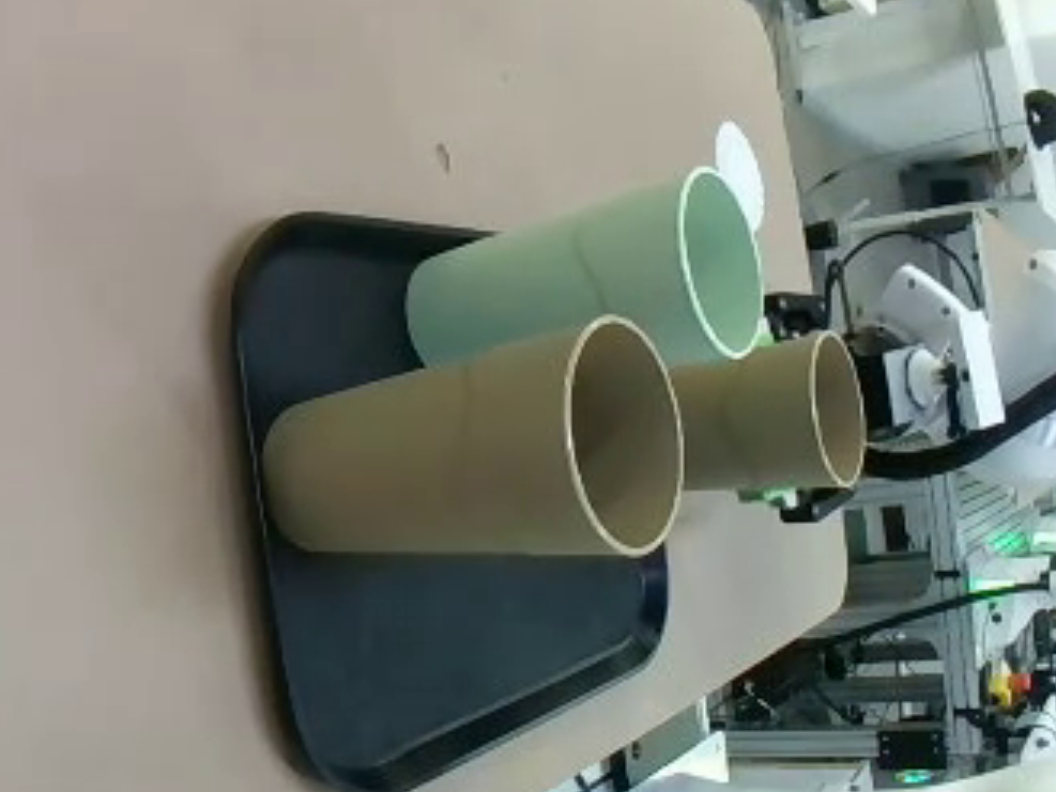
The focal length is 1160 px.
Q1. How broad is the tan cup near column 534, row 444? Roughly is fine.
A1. About 0.07 m.

